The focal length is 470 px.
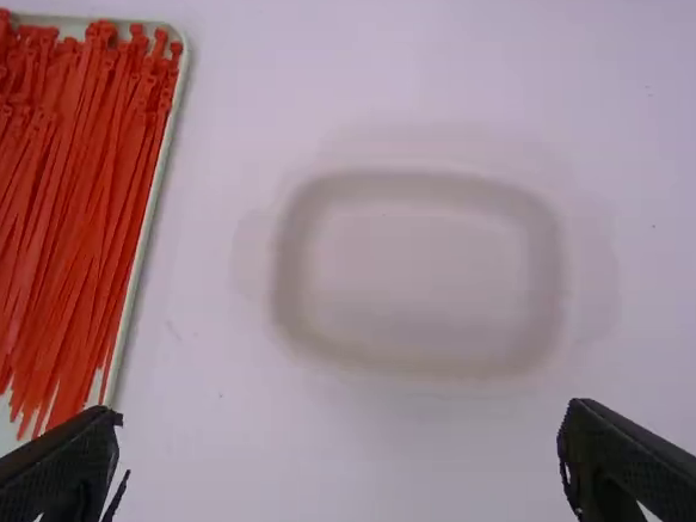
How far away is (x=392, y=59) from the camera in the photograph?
36.9cm

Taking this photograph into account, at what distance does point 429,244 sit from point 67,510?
28.1 cm

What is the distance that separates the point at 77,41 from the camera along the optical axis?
392mm

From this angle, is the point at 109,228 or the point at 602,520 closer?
the point at 602,520

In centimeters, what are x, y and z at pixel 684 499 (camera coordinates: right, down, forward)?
(4.6, 3.2, 6.4)

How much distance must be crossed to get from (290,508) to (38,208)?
0.960 feet

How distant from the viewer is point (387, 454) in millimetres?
312

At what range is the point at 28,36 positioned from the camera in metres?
0.398

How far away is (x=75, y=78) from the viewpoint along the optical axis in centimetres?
37.7

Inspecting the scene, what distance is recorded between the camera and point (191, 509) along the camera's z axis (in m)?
0.316

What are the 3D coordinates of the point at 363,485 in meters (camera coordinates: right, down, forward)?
(0.010, 0.148, 0.310)

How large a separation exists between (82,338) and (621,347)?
0.378m

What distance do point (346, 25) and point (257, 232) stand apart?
0.185 m

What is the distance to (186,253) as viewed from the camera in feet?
1.155

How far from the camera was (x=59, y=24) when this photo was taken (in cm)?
39.9

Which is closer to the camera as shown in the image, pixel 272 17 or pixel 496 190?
pixel 496 190

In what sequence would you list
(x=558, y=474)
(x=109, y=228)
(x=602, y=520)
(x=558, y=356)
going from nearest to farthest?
(x=602, y=520) < (x=558, y=356) < (x=558, y=474) < (x=109, y=228)

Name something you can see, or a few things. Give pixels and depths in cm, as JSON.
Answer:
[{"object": "pale flat tray", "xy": [2, 431], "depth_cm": 33.5}, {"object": "white dish", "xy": [420, 278], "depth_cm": 33.0}]
